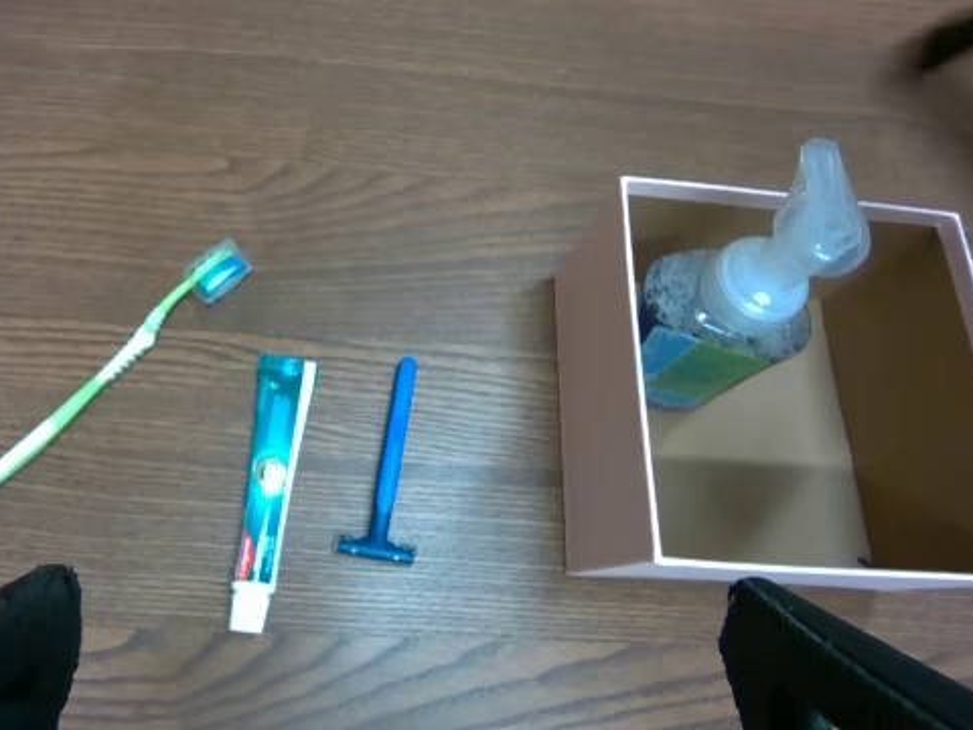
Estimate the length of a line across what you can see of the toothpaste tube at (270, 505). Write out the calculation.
Real size: about 14.6 cm
Endpoints: (255, 634), (289, 358)
Apparent size = sqrt((289 - 255)^2 + (634 - 358)^2) = 278 px
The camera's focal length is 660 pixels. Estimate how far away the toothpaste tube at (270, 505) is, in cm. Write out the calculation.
Distance from the camera = focal length * real size / apparent size = 660 * 14.6 / 278 = 34.7 cm
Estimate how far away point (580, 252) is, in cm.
37.2
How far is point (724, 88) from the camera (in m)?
0.496
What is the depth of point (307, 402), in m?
0.369
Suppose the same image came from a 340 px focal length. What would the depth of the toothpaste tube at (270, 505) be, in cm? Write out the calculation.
Distance from the camera = focal length * real size / apparent size = 340 * 14.6 / 278 = 17.9 cm
